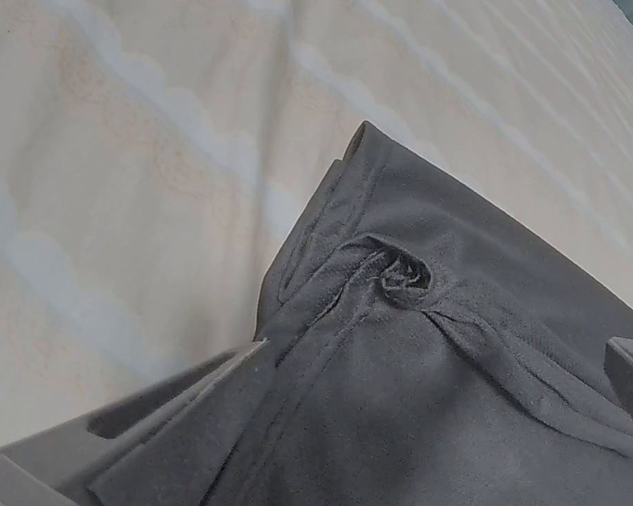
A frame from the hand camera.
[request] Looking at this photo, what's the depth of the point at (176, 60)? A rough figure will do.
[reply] The camera is 0.15m from the point at (176, 60).
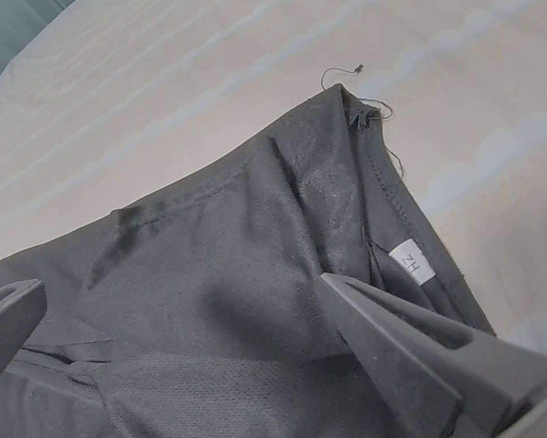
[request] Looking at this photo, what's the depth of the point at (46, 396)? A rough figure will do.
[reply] The camera is 0.16m from the point at (46, 396).
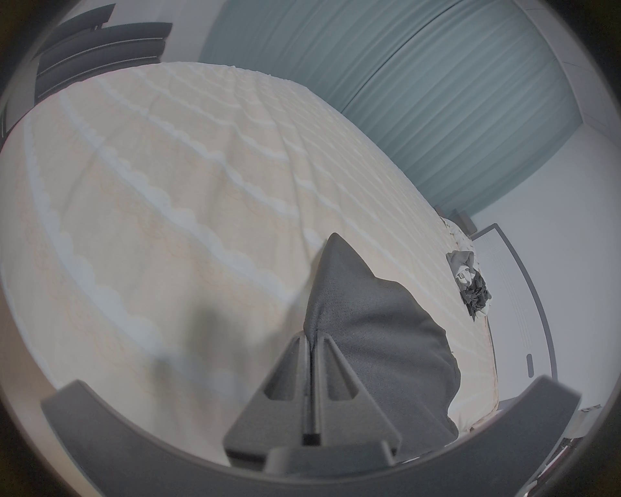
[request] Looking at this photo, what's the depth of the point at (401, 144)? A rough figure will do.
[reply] The camera is 1.22m from the point at (401, 144).
